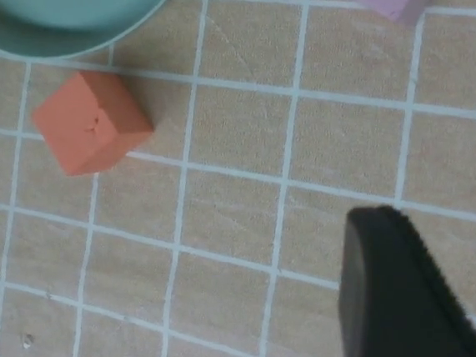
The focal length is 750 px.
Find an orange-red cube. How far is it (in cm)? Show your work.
Position in the image: (91, 122)
Edges: (51, 150), (131, 92)
Size in pixels = √((131 - 51)² + (150 - 92)²) = 99 px
Physical size ≈ 4.8 cm
Distance = focal length · physical size / size in pixels = 750 · 4.8 / 99 = 36.4 cm
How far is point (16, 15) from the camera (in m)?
0.41
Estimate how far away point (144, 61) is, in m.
0.38
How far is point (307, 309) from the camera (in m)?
0.33
